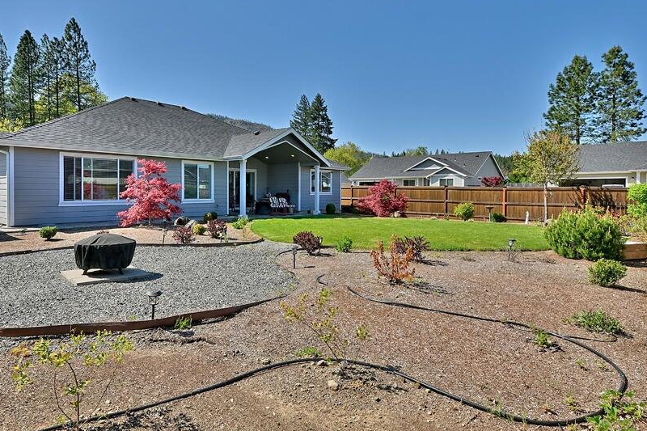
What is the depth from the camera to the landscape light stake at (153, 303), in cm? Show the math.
Edge pixels: (150, 290), (154, 319)
Actual size parallel to the image plane ≈ 27.2 cm
Apparent size = √((154 − 150)² + (319 − 290)²) = 29 px
Focal length ≈ 380 px
Distance from the camera = focal length × actual size ÷ apparent size = 380 × 27.2 ÷ 29 = 356.4 cm
